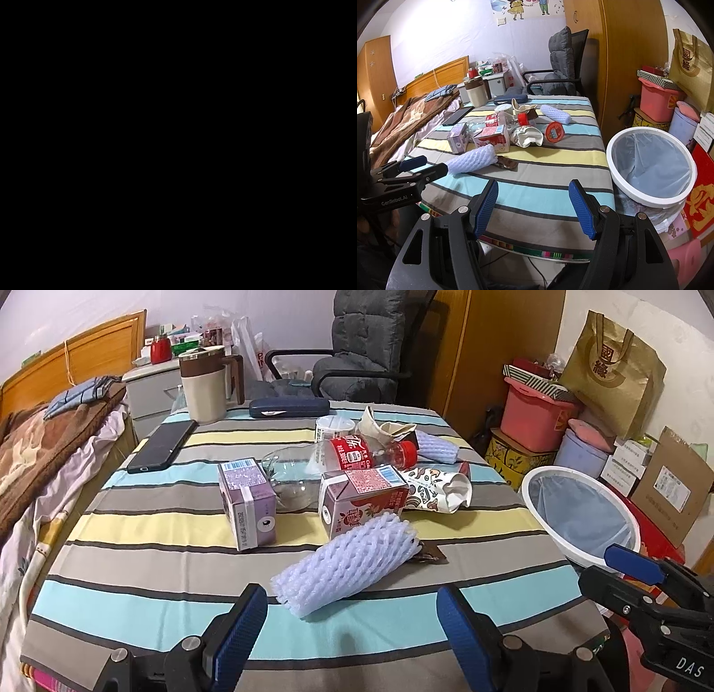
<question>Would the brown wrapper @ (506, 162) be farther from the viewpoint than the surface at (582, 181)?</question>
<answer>Yes.</answer>
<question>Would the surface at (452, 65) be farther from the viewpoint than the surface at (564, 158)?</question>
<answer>Yes.</answer>
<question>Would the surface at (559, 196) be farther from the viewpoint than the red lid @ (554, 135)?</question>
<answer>No.</answer>
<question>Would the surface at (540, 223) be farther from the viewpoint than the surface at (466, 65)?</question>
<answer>No.</answer>
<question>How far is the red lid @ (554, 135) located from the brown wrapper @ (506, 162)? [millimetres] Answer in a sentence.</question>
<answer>I'd say 121 mm.</answer>
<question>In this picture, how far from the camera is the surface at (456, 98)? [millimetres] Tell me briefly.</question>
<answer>Approximately 1027 mm.</answer>
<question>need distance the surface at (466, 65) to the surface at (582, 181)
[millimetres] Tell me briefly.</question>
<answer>1513 mm</answer>
